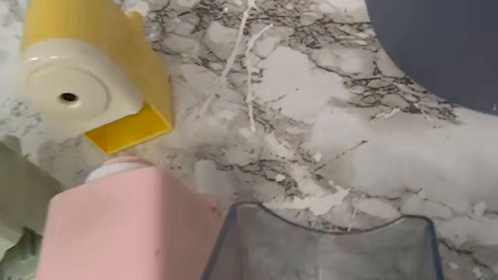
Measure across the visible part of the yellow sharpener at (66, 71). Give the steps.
True size: about 7.6 cm
Edge pixels: (21, 90), (147, 39)
Apparent size = sqrt((147 - 21)^2 + (90 - 39)^2) = 136 px
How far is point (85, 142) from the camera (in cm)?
30.4
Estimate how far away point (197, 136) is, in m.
0.280
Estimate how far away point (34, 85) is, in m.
0.221
